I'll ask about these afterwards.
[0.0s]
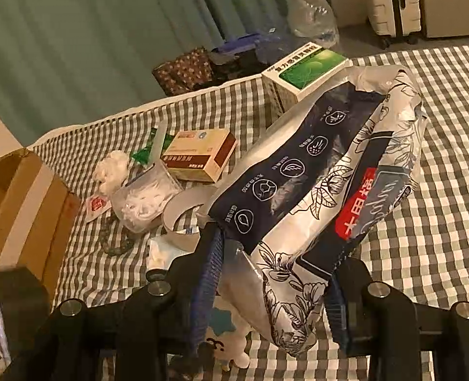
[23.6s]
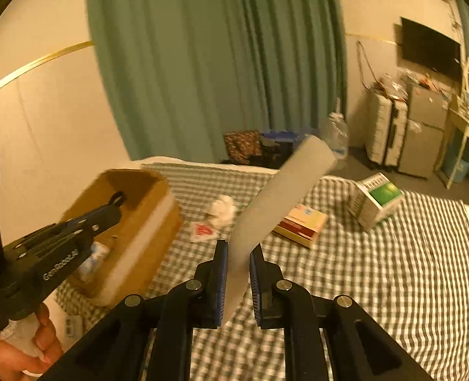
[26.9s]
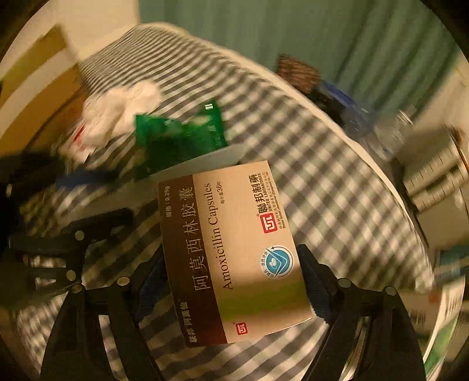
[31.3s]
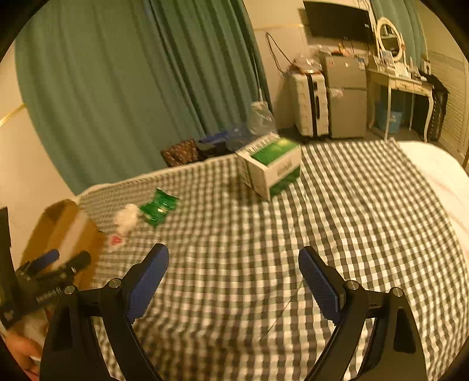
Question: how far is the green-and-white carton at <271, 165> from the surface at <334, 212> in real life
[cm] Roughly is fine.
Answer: They're about 12 cm apart.

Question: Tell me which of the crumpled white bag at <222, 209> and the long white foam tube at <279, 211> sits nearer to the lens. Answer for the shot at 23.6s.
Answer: It looks like the long white foam tube is nearer.

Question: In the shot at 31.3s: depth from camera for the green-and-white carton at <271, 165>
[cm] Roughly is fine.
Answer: It's 27 cm away.

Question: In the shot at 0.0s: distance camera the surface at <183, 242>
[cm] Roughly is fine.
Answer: Close to 33 cm.

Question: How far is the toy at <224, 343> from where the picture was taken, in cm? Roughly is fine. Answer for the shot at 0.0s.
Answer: 25 cm from the camera.

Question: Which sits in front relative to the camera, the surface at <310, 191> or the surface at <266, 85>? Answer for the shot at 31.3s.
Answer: That's the surface at <310, 191>.

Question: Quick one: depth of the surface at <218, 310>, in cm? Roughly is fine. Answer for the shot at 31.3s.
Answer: Around 21 cm.

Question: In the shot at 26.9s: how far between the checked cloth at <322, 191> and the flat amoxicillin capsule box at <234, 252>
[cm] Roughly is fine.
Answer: Just about 9 cm.

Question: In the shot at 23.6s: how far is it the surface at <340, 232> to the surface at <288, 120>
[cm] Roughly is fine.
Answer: Best guess: 180 cm.

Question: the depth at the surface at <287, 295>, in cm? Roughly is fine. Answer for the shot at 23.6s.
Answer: Looks like 7 cm.

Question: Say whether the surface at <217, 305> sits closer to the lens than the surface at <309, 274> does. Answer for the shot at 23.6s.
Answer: yep

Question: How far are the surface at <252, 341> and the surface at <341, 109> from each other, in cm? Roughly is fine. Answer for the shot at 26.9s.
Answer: Best guess: 144 cm.

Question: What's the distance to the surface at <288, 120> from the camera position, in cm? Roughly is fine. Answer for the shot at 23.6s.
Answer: Approximately 192 cm.

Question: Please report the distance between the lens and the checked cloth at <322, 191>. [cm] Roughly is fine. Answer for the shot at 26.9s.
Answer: Estimated at 13 cm.

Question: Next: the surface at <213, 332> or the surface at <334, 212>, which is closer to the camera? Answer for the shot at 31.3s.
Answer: The surface at <213, 332>.

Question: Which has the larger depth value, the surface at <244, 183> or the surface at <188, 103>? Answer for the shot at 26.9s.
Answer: The surface at <188, 103>, I'd say.

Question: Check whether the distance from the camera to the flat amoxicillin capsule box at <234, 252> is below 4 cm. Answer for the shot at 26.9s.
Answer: nope

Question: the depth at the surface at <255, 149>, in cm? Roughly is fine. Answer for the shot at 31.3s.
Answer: It's about 30 cm away.

